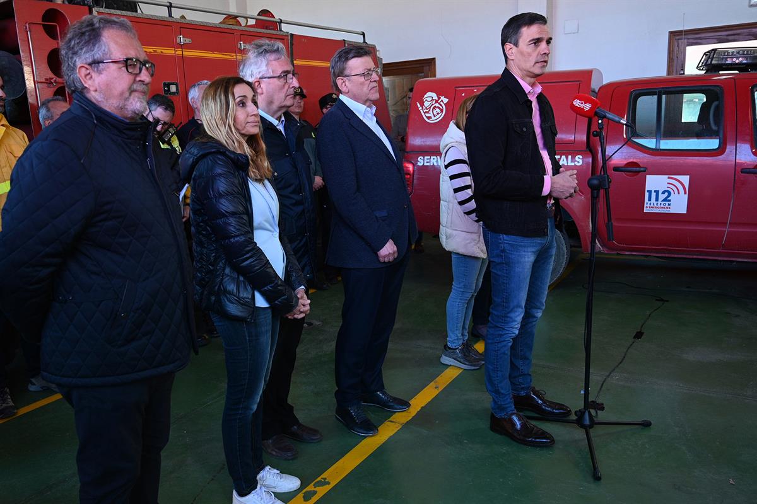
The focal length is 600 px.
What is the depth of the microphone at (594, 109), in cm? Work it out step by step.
Opposite edges: (570, 104), (634, 126)
Physical size parallel to the image plane: about 32.5 cm
Apparent size = sqrt((634 - 570)^2 + (126 - 104)^2) = 68 px
Depth = focal length * physical size / apparent size = 600 * 32.5 / 68 = 286.8 cm
